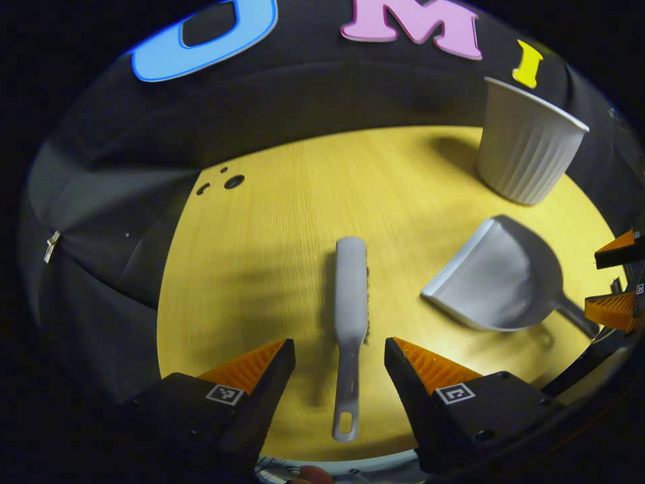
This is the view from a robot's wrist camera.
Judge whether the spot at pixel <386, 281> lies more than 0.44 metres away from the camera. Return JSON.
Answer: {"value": false}
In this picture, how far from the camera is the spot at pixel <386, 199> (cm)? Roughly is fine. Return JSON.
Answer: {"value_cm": 36}
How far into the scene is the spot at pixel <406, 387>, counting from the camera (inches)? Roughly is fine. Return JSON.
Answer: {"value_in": 3}
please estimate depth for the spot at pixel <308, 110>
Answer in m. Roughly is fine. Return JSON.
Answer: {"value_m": 0.41}
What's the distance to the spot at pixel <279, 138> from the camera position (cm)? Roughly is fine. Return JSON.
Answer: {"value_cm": 50}
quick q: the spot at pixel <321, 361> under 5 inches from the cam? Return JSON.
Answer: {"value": false}
